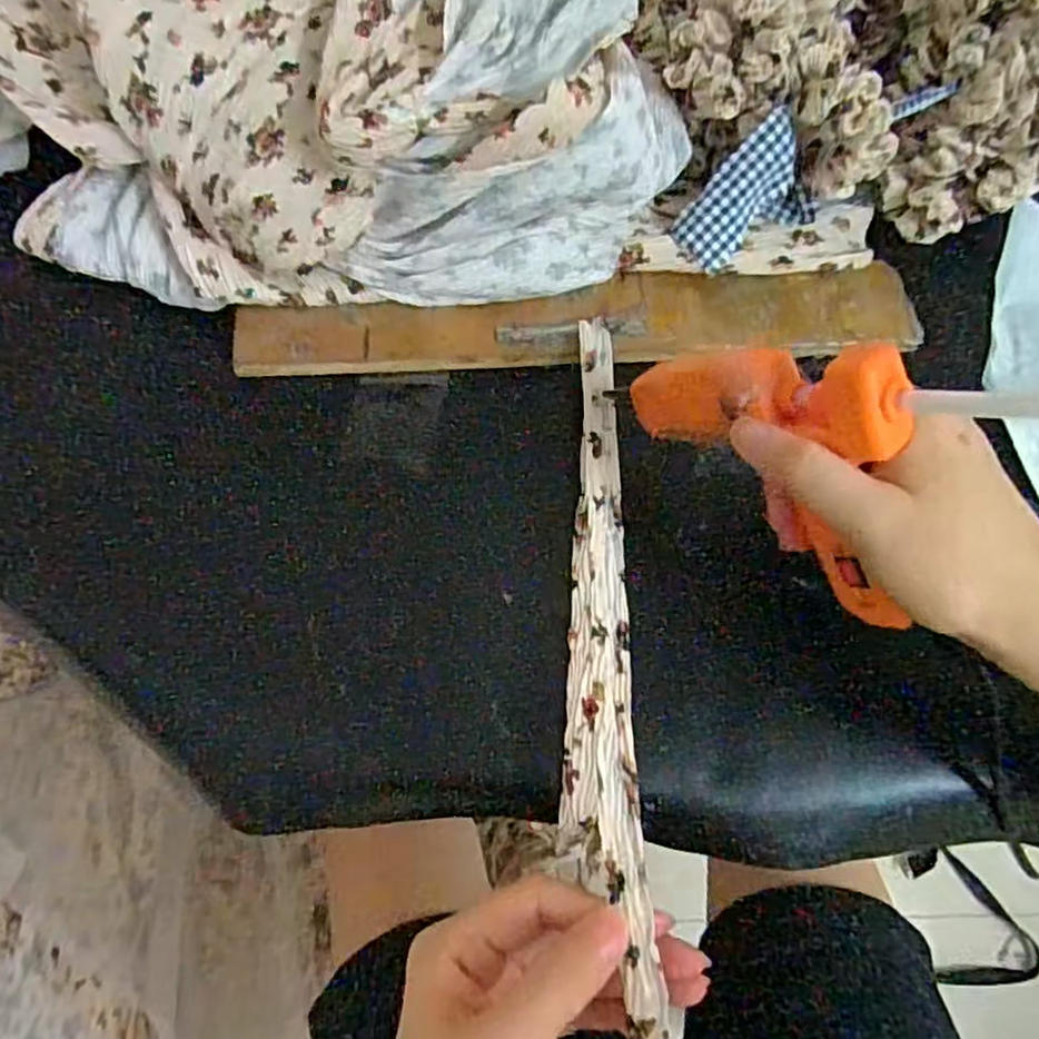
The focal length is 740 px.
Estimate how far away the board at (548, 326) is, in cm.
40.1
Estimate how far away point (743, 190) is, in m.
0.385
